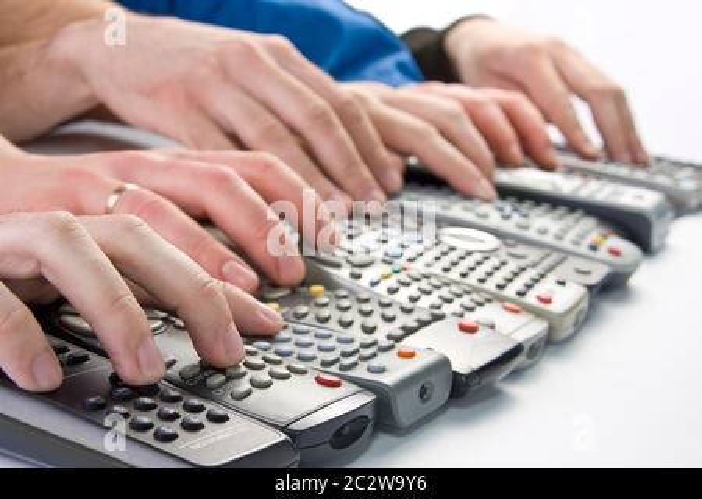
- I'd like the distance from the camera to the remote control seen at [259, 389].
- Roughly 0.587 m.
